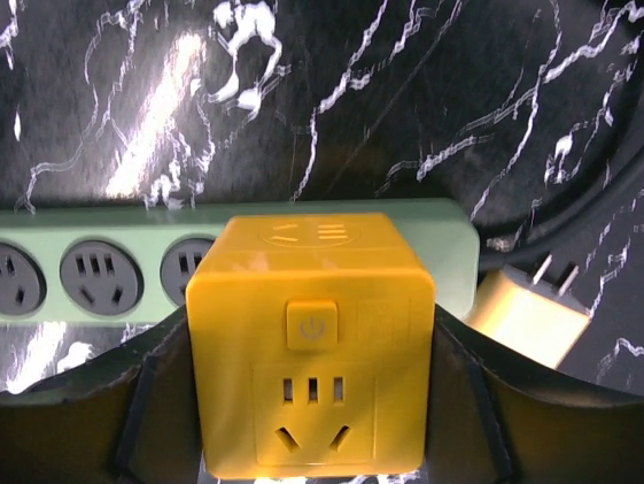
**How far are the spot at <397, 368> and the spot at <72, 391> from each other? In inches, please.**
2.7

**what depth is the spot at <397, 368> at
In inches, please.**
4.3

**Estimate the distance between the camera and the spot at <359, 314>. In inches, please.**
4.2

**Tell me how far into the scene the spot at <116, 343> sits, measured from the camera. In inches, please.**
9.3

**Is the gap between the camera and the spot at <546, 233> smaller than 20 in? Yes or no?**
yes

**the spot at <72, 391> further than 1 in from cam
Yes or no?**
yes

